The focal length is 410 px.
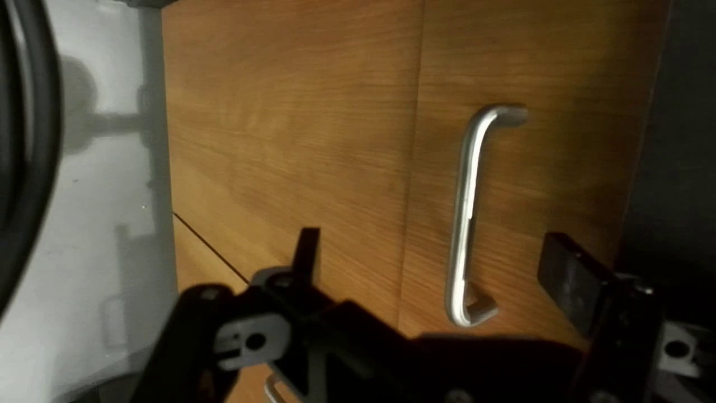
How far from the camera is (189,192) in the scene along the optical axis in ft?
2.197

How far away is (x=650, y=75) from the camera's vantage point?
0.483ft

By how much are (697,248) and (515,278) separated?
0.287 feet

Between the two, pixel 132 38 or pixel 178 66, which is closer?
pixel 178 66

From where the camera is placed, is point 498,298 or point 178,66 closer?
point 498,298

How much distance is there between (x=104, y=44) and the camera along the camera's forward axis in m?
0.738

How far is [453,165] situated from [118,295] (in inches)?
34.05

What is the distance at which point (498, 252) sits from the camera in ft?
0.687

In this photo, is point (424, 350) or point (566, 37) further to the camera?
point (566, 37)

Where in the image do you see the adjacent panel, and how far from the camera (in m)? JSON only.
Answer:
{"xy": [302, 111], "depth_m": 0.351}

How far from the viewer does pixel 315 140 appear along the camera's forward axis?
1.119 feet

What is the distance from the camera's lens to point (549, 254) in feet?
0.511

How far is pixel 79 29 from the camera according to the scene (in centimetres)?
71.2

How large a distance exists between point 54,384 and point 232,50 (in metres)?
0.803

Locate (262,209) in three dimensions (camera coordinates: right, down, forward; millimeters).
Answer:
(-106, 9, 449)

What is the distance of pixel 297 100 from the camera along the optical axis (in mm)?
356

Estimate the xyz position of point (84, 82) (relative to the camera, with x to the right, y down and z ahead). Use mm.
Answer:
(-490, -213, 735)

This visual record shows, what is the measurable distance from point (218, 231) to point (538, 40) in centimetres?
49.6
